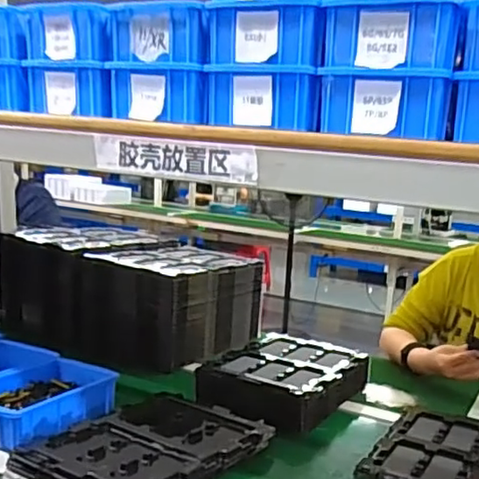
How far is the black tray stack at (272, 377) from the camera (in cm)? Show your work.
Edges: (199, 366), (351, 399)
Physical size ≈ 28.0 cm
Apparent size = √((351 - 199)² + (399 - 366)²) = 156 px
Focal length ≈ 600 px
Distance = focal length · physical size / apparent size = 600 · 28.0 / 156 = 107.7 cm
